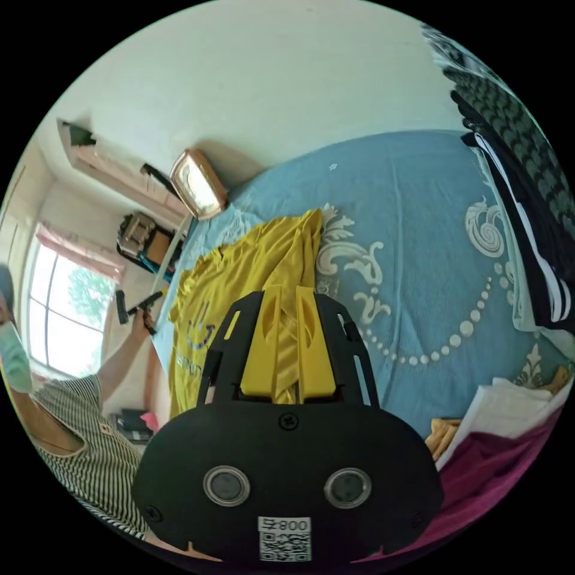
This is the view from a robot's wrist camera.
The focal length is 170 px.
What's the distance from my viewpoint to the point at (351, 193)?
29.3 centimeters

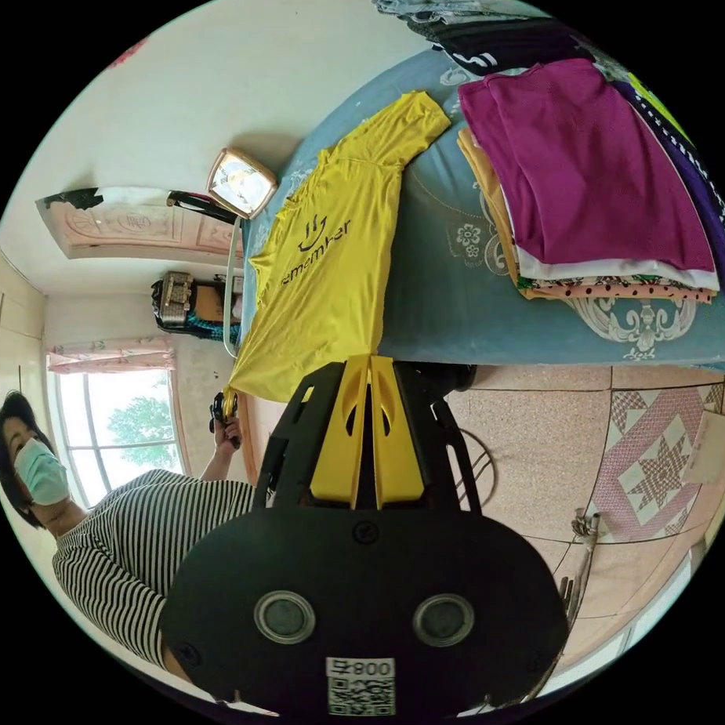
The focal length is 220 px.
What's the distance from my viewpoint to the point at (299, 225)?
63.2 centimeters

